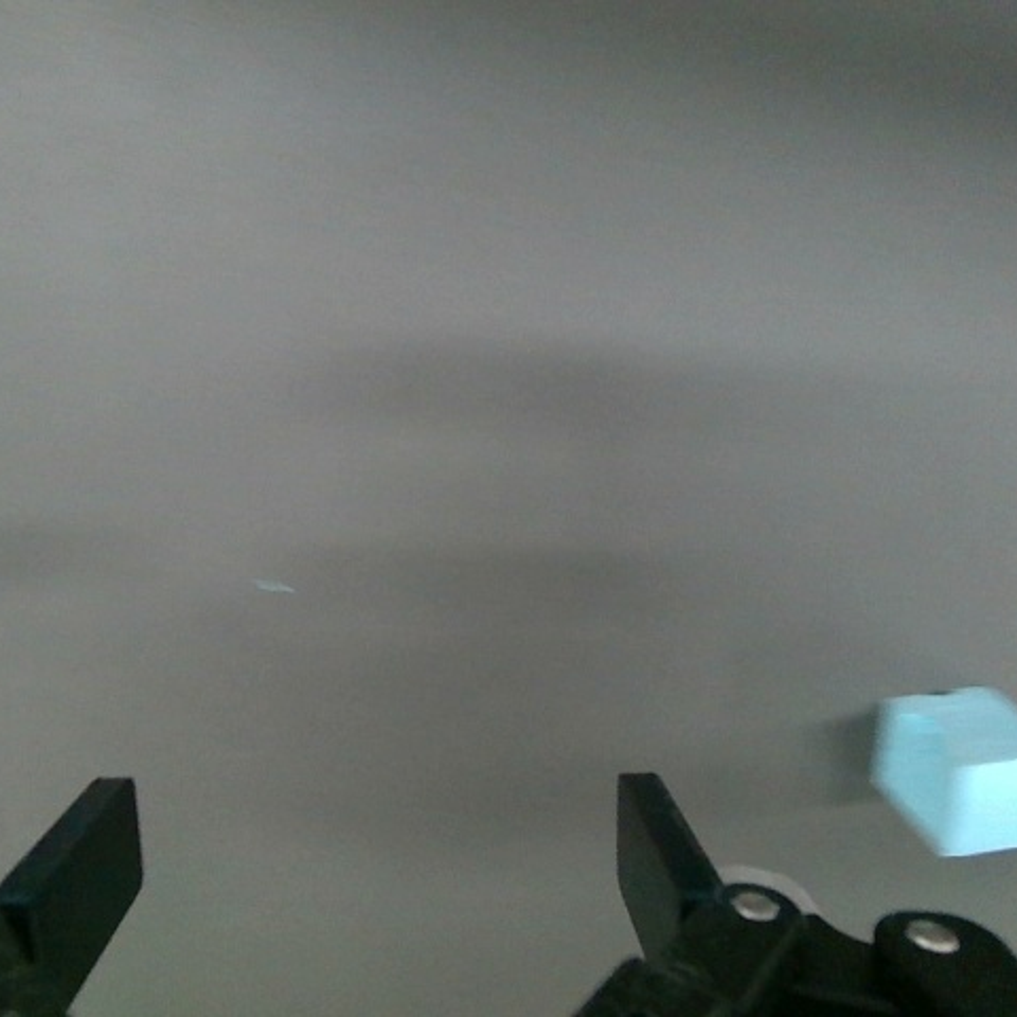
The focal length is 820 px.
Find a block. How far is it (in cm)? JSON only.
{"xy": [969, 768], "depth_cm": 41.2}
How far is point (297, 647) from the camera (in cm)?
40.8
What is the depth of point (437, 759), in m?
0.44
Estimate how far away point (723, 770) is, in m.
0.46
